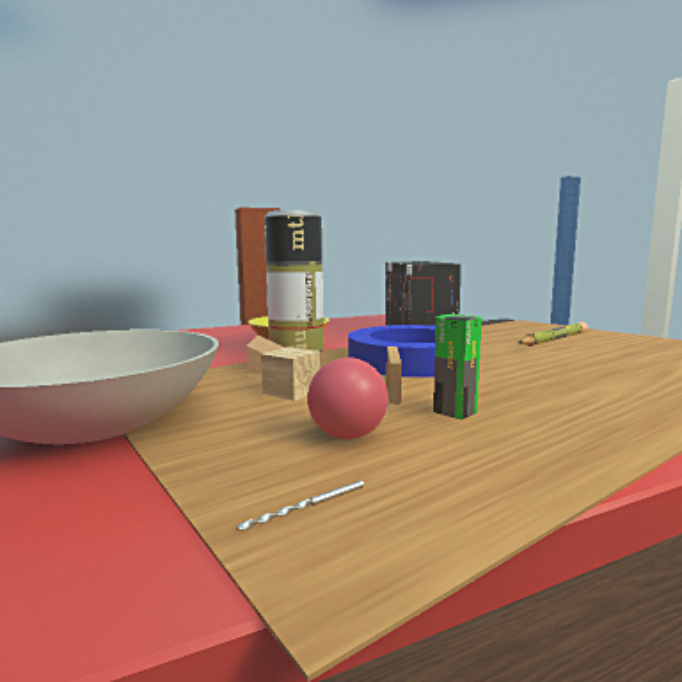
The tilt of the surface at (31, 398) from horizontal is 65°.
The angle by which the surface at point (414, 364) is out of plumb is 0°.
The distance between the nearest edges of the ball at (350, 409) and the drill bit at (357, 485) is 37 mm.
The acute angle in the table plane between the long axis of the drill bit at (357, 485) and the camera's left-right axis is 36°.
